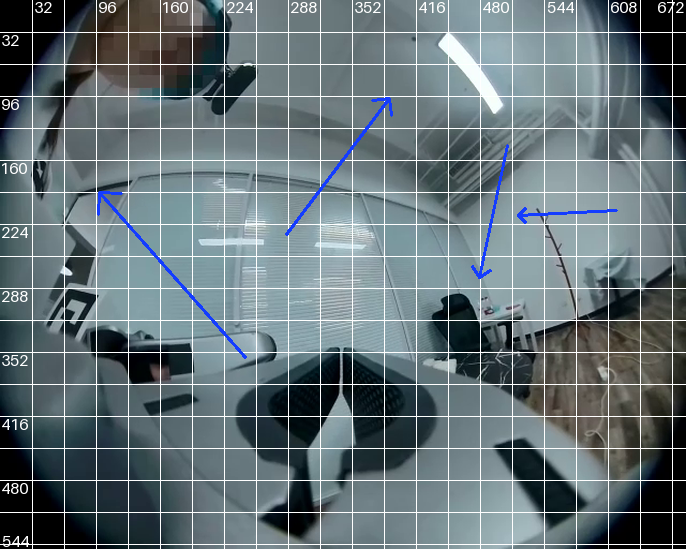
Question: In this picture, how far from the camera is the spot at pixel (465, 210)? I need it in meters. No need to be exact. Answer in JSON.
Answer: {"result_m": 2.6}

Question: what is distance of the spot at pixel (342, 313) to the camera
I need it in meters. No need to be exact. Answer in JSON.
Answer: {"result_m": 1.0}

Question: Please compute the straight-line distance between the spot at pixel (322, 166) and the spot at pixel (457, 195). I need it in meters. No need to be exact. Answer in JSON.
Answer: {"result_m": 2.4}

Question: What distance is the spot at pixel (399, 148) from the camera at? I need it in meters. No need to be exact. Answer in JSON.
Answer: {"result_m": 2.2}

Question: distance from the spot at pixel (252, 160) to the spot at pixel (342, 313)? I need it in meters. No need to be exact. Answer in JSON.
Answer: {"result_m": 1.6}

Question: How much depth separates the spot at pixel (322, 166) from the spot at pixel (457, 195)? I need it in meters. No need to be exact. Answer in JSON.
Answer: {"result_m": 0.8}

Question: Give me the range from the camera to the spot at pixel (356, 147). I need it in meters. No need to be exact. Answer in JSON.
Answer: {"result_m": 2.1}

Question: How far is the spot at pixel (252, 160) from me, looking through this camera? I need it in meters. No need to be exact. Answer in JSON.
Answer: {"result_m": 1.2}

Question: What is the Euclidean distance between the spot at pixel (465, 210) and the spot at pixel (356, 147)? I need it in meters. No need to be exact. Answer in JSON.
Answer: {"result_m": 2.3}

